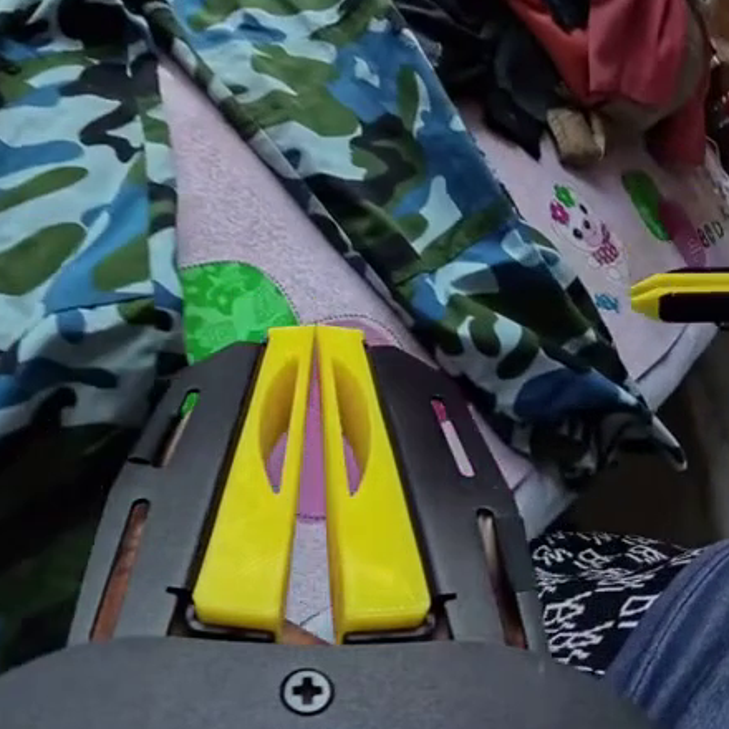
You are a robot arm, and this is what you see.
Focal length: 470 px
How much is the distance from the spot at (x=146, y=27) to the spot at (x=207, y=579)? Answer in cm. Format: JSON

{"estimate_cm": 42.5}

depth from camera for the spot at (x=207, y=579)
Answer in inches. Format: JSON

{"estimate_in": 2.5}

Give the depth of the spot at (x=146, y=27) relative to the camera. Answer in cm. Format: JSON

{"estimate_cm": 29.9}

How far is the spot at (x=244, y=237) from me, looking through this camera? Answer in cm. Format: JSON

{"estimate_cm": 32.3}

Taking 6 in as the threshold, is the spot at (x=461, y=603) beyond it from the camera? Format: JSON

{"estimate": false}

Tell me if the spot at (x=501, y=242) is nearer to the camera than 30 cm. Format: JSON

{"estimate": false}

